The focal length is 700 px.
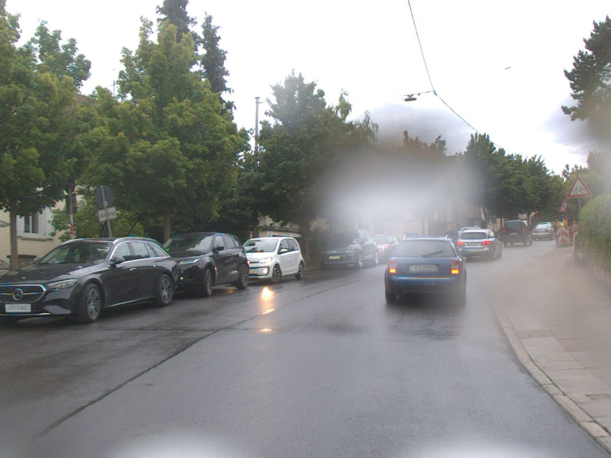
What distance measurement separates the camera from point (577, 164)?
27656mm

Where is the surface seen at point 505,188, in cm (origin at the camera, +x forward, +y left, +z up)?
(7273, -2092, 407)

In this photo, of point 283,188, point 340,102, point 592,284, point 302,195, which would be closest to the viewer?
point 592,284

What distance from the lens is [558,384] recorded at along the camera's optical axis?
7.19 meters

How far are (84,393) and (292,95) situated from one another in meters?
27.0

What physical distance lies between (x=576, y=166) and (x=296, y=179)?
468 inches

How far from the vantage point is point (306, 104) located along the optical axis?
1288 inches

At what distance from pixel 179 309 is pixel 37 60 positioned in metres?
5.97

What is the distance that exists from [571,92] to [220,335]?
41678mm

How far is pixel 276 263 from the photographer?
883 inches

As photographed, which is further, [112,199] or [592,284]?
[112,199]

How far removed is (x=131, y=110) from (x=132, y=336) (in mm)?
12620

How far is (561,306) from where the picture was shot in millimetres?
13075

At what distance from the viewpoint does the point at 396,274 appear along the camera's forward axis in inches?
556

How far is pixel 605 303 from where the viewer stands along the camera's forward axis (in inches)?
504

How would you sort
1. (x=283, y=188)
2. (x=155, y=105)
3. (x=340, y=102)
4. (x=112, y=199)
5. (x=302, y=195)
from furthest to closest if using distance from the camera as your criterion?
(x=340, y=102) → (x=283, y=188) → (x=302, y=195) → (x=155, y=105) → (x=112, y=199)

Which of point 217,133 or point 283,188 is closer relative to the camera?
point 217,133

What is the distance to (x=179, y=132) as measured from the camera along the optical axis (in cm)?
2148

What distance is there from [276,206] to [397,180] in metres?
21.0

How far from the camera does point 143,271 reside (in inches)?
570

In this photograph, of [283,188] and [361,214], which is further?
[361,214]

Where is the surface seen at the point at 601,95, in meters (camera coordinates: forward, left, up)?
(43.92, -18.73, 8.04)

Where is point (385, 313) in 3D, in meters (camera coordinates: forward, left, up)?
(13.06, -1.49, -1.52)
